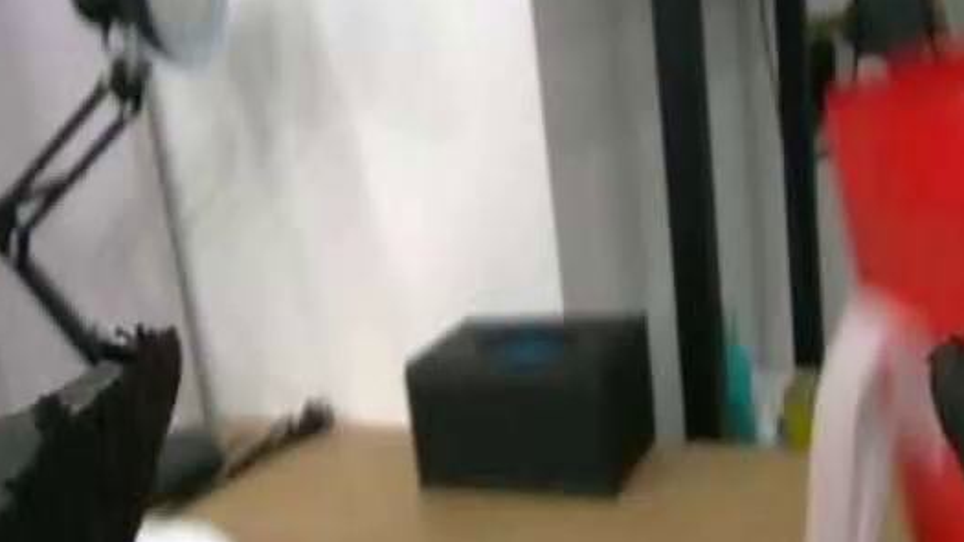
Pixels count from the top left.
| length estimate for the black box at x=520, y=403 (centimeters) | 22.7 |
